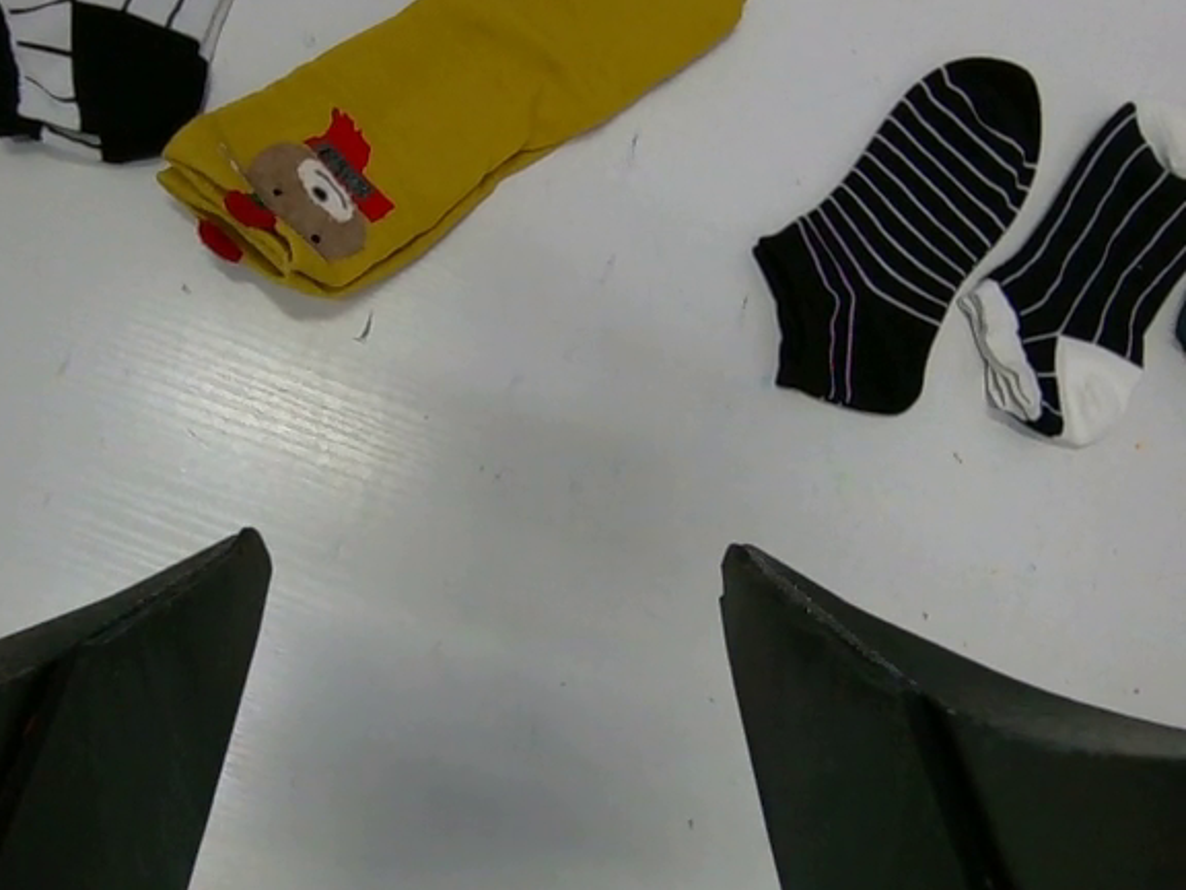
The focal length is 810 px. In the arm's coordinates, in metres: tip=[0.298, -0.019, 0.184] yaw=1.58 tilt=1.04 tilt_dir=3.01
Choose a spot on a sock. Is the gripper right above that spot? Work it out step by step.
Sock: pixel (863, 272)
Going straight down, the gripper lands at: (403, 566)
Error right in the image ≈ 0.204 m
Error up in the image ≈ 0.137 m
Image right, in the arm's axes = (cos(yaw), sin(yaw)) = (cos(1.58), sin(1.58)) = (-0.009, 1.000)
Image up, in the arm's axes = (-sin(yaw), cos(yaw)) = (-1.000, -0.009)
Move = error right · image right + error up · image up = 0.204 · (-0.009, 1.000) + 0.137 · (-1.000, -0.009) = (-0.139, 0.203) m
New position = tip + move = (0.298, -0.019) + (-0.139, 0.203) = (0.159, 0.184) m
Distance to move = √((-0.139)² + 0.203²) = 0.246 m
Lined up (within 0.02 m)? 0.246 ≥ 0.02, so no
